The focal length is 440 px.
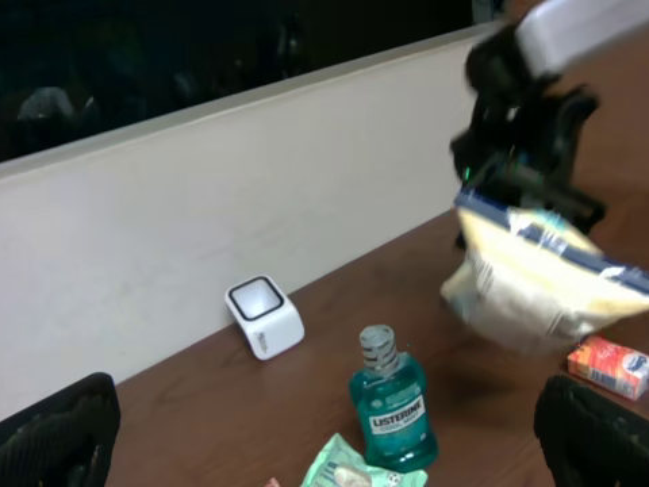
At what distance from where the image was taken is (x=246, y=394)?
620 mm

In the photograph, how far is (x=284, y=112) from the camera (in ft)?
2.483

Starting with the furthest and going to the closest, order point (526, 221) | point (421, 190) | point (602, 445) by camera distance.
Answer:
point (421, 190) > point (526, 221) > point (602, 445)

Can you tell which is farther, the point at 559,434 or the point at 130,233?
the point at 130,233

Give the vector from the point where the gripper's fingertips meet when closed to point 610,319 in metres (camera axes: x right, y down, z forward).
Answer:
(0.175, 0.013, 0.169)

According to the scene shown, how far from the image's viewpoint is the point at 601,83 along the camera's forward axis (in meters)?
0.866

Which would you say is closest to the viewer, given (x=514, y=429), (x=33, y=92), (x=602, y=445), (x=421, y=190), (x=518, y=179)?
(x=602, y=445)

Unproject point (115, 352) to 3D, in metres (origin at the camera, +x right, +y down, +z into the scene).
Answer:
(-0.335, 0.175, 0.700)

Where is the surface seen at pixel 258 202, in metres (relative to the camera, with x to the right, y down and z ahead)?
(-0.115, -0.072, 0.770)

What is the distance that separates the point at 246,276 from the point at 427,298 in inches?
12.54

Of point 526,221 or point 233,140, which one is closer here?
point 526,221

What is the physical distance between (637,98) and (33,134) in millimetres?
1064

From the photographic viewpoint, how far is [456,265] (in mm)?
805

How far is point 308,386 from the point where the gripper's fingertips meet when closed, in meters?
0.537

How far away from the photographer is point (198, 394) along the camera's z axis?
0.640 m

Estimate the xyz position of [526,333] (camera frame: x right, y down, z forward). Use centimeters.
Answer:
(13.9, 6.2, 30.1)

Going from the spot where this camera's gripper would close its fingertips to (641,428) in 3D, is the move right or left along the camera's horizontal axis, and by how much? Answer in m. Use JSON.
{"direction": "right", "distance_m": 0.052}

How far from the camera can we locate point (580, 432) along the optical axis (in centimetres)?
8.0

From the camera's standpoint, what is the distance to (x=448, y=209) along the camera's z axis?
1.016 meters

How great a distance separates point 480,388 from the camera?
535mm

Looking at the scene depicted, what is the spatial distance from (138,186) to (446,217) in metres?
0.657

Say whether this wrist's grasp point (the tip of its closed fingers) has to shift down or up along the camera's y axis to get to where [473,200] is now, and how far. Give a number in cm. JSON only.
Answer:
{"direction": "up", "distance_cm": 6.5}

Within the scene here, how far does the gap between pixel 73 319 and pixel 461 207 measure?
60.0 cm

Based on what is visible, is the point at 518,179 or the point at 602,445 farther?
the point at 518,179

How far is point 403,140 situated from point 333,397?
54.7 cm

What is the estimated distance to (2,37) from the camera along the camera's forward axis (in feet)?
2.044

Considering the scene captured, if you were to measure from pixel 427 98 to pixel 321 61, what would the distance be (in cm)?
23.3
